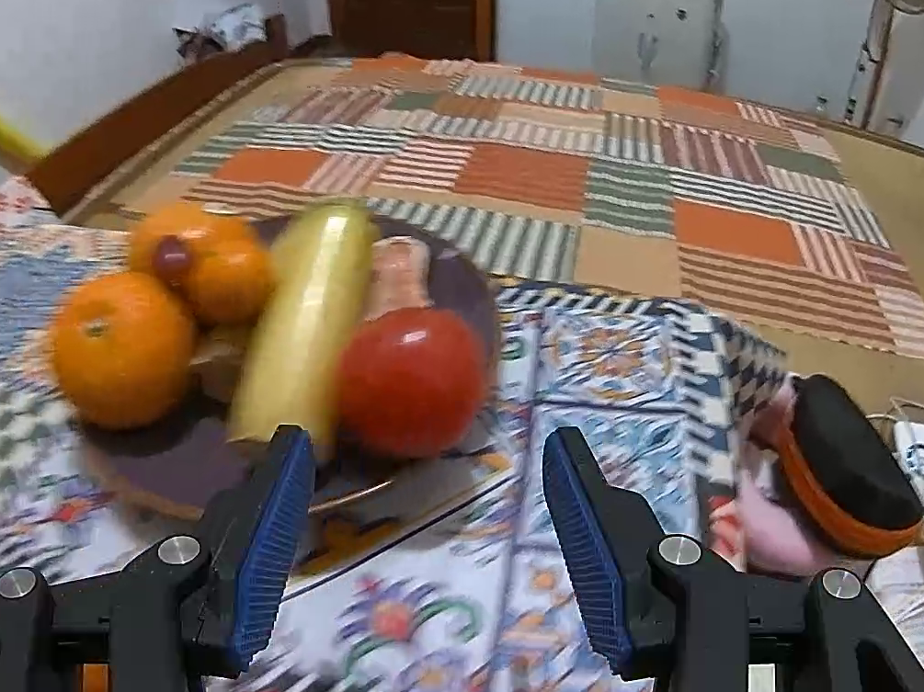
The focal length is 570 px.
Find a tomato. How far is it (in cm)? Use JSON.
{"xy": [412, 373], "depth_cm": 16.8}
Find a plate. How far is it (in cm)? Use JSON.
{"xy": [176, 464], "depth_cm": 19.7}
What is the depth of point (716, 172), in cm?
79.5
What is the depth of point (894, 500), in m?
0.242
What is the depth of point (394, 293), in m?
0.246
